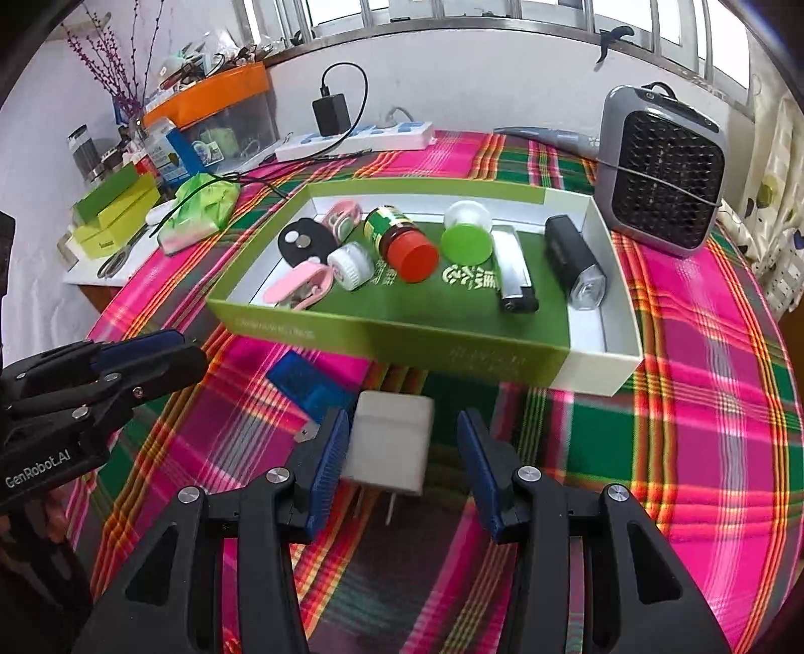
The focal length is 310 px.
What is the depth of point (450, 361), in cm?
14.2
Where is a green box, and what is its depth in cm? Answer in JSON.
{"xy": [459, 339], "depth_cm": 12.6}
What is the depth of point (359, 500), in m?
0.12
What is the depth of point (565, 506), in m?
0.06
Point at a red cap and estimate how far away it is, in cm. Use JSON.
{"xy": [411, 255], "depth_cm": 17.4}
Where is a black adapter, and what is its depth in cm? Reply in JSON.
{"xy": [330, 109], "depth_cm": 36.0}
